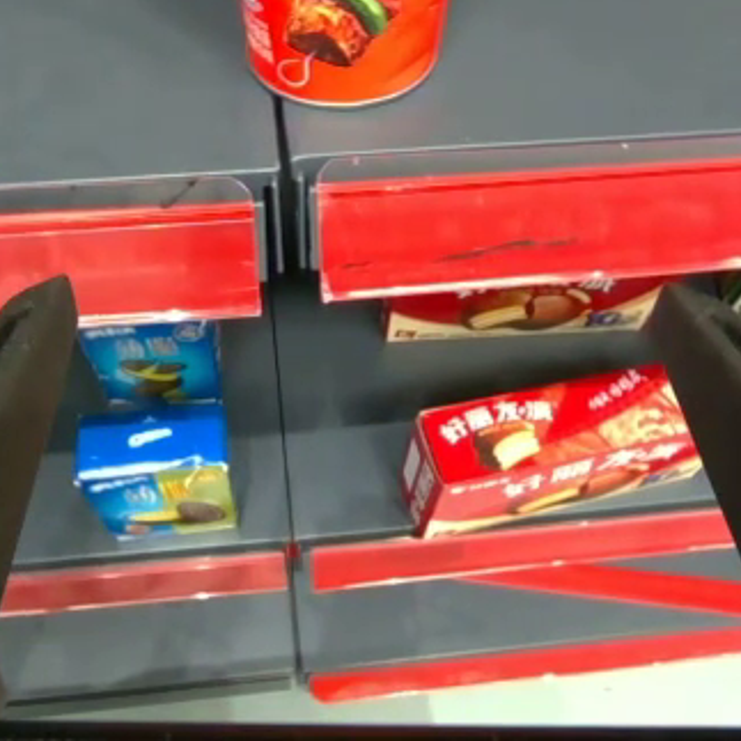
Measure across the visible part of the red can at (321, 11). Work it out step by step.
Actual size ≈ 6.9 cm
Edge pixels: (244, 11), (443, 11)
Apparent size = 443 - 244 = 199 px
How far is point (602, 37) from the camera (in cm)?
28.5
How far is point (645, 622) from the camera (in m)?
0.951
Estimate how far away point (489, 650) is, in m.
0.923
